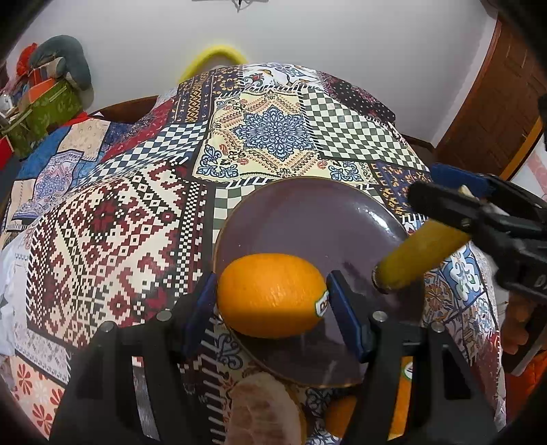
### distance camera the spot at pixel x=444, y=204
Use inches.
3.0

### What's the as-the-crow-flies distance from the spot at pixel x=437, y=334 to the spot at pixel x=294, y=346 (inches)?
3.8

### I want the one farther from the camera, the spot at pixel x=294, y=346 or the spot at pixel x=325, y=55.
spot at pixel x=325, y=55

